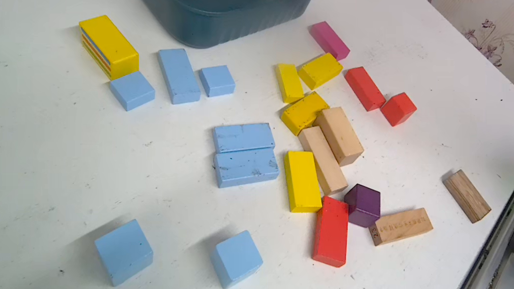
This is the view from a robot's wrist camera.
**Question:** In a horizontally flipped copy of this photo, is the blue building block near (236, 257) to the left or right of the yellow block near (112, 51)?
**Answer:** Left.

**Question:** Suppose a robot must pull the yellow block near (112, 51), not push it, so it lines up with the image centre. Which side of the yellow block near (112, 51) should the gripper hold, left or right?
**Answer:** Right.

